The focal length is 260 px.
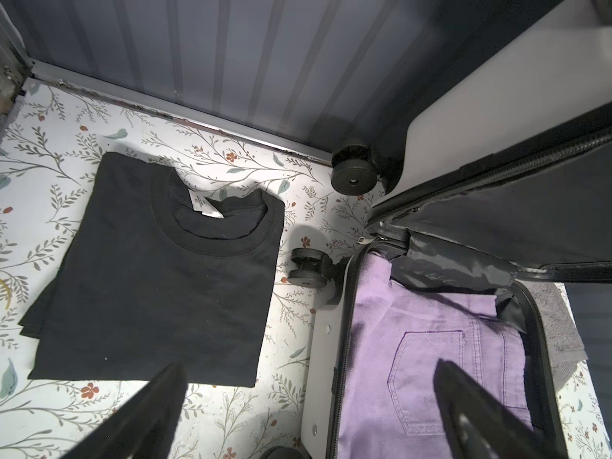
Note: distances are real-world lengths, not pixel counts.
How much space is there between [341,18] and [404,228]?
25.2 centimetres

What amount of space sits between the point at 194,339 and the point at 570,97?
37.5 cm

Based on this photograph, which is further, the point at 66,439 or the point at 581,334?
the point at 581,334

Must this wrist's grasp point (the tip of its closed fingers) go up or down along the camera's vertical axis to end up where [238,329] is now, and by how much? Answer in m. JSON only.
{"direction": "down", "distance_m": 0.068}

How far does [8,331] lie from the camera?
0.878 ft

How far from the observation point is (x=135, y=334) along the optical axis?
11.27 inches

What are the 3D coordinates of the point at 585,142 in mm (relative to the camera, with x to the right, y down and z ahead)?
(143, -42, 130)

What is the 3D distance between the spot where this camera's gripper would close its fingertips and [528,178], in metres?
0.220

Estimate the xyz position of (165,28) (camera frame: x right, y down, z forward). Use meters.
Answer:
(-0.176, -0.235, 0.324)

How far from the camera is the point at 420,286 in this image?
43.4 centimetres

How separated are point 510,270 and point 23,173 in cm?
68.1

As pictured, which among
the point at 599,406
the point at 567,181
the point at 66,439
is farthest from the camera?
the point at 599,406

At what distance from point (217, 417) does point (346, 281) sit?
0.218 m

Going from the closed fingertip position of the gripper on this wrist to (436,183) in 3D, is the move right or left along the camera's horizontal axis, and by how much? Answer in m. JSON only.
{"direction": "right", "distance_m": 0.107}

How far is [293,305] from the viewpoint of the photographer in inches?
15.09

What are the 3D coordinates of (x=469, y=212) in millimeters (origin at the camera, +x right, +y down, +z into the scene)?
(177, -17, 276)

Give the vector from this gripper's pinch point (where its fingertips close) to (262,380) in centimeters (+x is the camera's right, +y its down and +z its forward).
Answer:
(-5.7, 13.4, 24.4)

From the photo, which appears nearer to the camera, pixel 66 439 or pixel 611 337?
pixel 66 439

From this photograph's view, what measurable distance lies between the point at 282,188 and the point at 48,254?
0.996 feet

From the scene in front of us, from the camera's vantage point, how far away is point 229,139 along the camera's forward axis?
42.4 centimetres

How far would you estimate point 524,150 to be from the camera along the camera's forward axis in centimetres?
15.7

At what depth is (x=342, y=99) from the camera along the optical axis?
405 mm

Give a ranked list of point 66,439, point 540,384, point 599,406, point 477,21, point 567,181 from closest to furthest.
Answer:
1. point 567,181
2. point 66,439
3. point 477,21
4. point 540,384
5. point 599,406

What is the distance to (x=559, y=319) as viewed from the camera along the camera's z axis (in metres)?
0.528

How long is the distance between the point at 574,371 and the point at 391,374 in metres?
0.484

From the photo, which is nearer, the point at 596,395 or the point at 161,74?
the point at 161,74

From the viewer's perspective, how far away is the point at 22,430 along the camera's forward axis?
0.822 feet
